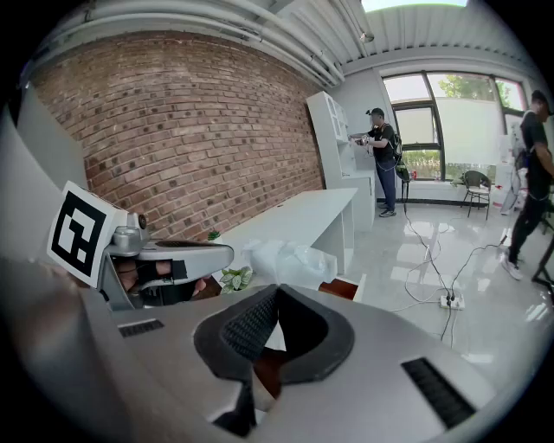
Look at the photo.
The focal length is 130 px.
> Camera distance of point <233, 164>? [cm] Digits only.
87.9
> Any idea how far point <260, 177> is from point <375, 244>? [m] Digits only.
1.529
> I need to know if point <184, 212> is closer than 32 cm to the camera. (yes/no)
No
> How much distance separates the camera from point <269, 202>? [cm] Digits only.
115.1
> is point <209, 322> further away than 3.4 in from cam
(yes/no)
No
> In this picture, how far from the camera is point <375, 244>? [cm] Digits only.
138.1
